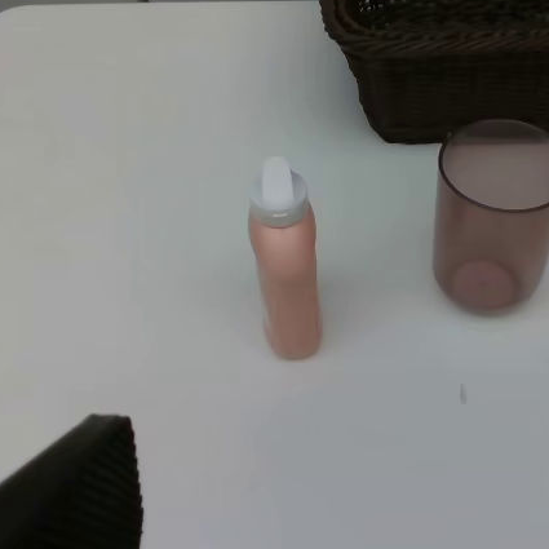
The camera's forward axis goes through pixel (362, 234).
Query: Please state where the mauve cup is relative to the camera as three numbers (x, y, z) in cm, using axes x right, y down, z forward.
Result: (8.0, -3.4, 43.8)
Query: Please provide the camera-relative position of the pink bottle as an (x, y, z) triple in cm, using the convention x right, y down, z forward.
Result: (-3.8, -0.7, 37.1)
